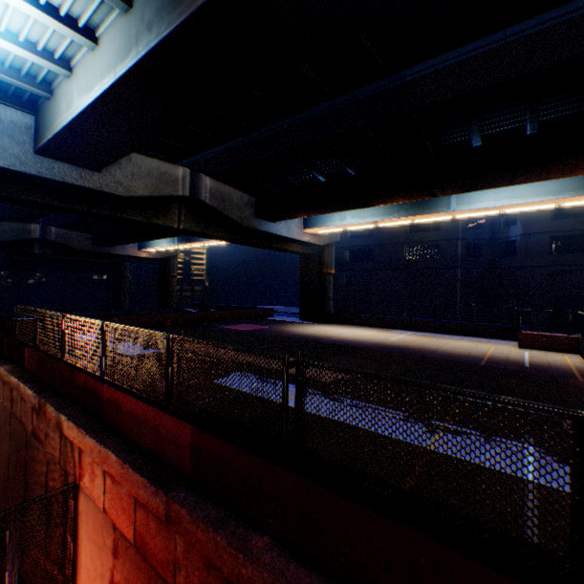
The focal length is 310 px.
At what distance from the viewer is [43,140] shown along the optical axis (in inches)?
401

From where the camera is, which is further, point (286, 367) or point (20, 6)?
point (20, 6)

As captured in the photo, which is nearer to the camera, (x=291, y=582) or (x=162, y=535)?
(x=291, y=582)

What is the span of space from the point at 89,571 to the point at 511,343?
21.6 meters

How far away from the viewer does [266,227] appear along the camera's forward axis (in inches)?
811

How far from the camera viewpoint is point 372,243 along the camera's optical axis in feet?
121

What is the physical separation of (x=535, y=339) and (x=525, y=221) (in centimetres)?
1686

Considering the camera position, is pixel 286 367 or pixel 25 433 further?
pixel 25 433

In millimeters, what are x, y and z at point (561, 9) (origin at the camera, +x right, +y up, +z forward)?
(7175, 7548, 8143)

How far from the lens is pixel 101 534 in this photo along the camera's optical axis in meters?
6.03

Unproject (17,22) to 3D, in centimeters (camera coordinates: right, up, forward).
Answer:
(-664, 654, 727)

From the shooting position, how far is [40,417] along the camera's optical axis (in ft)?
27.4

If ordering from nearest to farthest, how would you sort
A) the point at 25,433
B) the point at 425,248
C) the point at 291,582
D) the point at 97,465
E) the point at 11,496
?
the point at 291,582, the point at 97,465, the point at 25,433, the point at 11,496, the point at 425,248

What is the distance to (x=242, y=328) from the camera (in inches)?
894

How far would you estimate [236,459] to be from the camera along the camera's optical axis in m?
3.98

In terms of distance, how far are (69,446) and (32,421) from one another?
10.1 ft

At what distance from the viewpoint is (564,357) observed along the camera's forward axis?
1478 centimetres

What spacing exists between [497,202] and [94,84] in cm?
1823

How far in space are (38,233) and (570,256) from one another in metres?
50.4

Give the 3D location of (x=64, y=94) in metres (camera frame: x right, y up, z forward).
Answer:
(-6.78, 5.92, 8.99)

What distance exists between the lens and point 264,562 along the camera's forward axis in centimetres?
326

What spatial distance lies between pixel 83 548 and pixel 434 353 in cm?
1453

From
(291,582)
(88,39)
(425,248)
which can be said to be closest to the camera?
(291,582)
